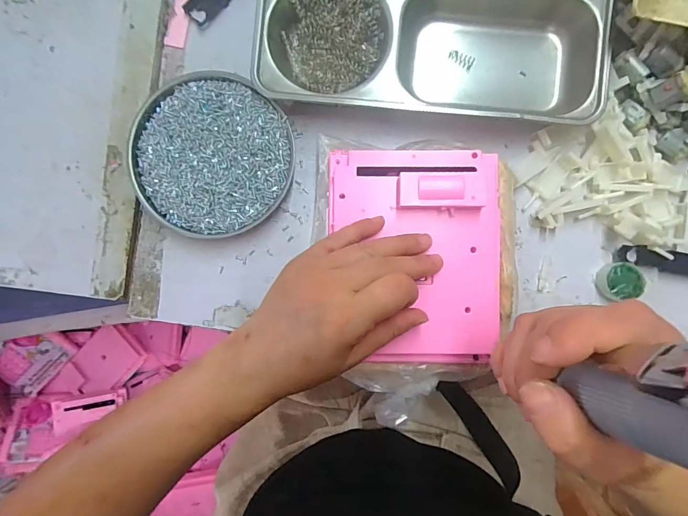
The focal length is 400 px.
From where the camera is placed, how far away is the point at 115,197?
0.36 m

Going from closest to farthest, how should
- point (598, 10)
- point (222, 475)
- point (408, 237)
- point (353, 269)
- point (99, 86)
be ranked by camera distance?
point (353, 269), point (408, 237), point (598, 10), point (99, 86), point (222, 475)

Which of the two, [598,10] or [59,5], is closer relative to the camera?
[598,10]

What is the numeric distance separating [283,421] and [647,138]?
428 mm

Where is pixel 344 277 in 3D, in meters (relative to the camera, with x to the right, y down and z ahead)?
(0.001, 0.012, 0.249)

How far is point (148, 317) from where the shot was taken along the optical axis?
0.36 meters

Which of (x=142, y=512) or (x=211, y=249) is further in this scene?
(x=211, y=249)

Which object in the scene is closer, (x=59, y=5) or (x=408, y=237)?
(x=408, y=237)

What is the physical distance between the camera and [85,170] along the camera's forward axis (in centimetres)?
36.1

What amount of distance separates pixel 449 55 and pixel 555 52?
9.1 cm

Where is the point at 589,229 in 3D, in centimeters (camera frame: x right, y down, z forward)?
(21.6, -2.5, 34.5)

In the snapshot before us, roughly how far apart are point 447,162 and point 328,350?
160 mm

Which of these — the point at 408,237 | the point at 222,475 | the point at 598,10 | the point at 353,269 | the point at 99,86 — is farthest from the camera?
the point at 222,475

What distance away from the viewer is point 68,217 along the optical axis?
36.0 centimetres

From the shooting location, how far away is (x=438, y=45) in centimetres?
34.7

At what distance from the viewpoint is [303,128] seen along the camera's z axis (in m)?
0.36

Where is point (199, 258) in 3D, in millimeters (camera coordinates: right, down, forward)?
(-127, 0, 360)

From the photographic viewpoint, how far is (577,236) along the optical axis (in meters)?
0.34

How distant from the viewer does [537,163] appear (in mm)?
344

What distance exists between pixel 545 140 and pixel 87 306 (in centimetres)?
83.0

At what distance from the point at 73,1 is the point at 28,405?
84.5cm

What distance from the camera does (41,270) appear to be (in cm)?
35.8

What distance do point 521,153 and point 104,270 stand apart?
1.242ft
